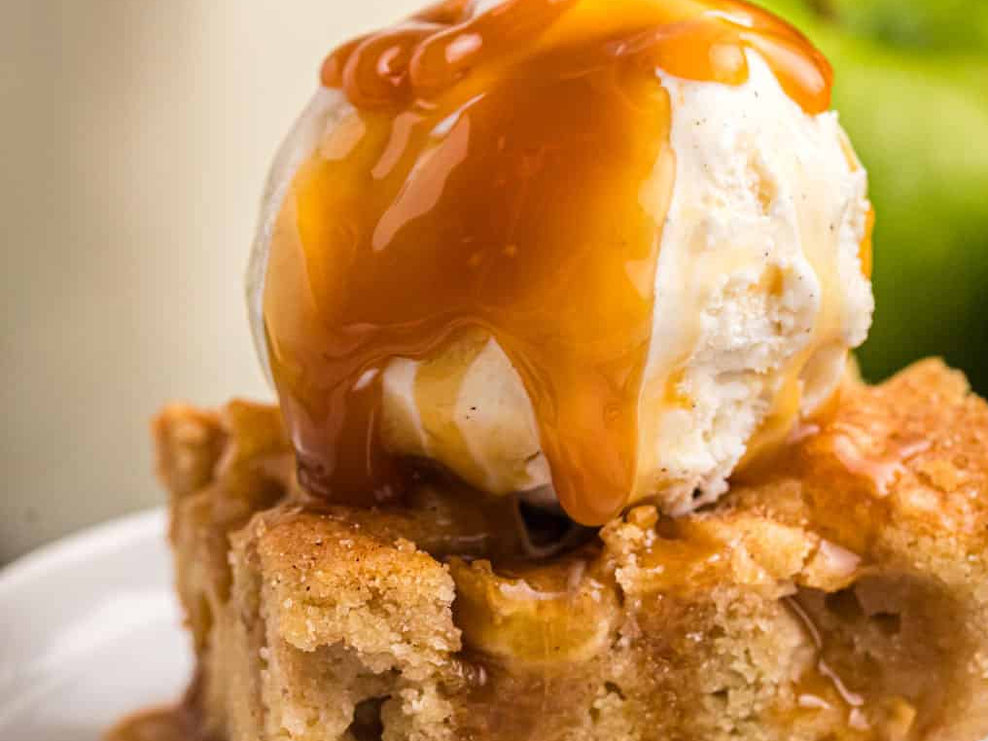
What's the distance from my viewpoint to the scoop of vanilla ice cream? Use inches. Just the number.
11.6

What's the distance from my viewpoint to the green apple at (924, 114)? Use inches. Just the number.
16.0

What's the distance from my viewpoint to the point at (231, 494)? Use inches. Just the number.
12.4

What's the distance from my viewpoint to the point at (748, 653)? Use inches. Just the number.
12.0

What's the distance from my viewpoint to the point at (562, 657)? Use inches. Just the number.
11.7

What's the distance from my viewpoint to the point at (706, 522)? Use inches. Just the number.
11.9

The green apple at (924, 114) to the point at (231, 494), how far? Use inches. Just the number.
4.9

